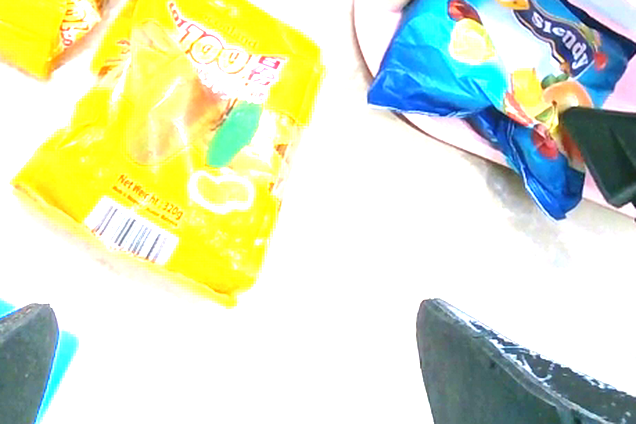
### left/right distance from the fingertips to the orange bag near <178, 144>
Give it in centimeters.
For the orange bag near <178, 144>: 3.8 cm left.

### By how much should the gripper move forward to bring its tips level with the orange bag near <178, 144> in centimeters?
Close to 14.8 cm.

